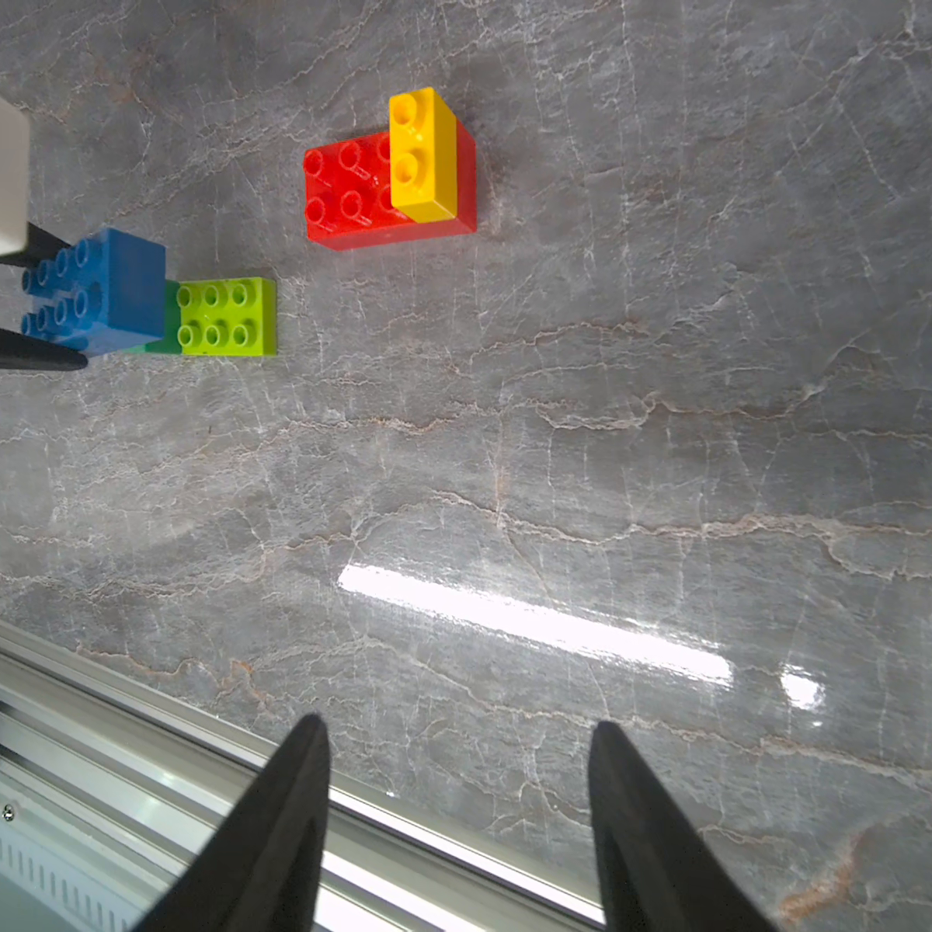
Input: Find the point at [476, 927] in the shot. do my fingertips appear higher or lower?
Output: higher
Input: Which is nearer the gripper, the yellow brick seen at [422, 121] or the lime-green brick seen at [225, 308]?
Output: the yellow brick
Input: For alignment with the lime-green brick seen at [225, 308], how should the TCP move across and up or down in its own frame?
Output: 0.102 m left / 0.037 m up
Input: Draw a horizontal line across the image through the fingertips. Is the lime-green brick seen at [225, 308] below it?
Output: no
